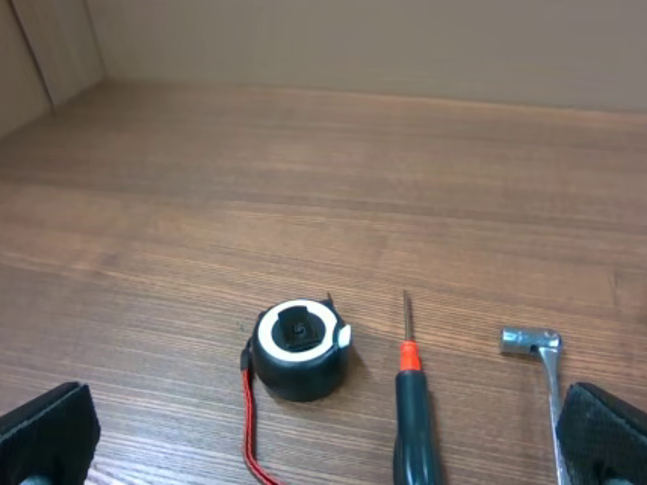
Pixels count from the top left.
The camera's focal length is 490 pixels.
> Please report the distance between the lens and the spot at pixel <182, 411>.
27.5 centimeters
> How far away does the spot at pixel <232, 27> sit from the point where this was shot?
61.4 centimeters
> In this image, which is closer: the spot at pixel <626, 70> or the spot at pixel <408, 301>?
the spot at pixel <408, 301>
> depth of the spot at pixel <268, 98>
61.7 centimeters
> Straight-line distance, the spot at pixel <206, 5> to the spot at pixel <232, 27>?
4.0 centimeters
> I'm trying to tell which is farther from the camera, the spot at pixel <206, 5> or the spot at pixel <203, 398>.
the spot at pixel <206, 5>
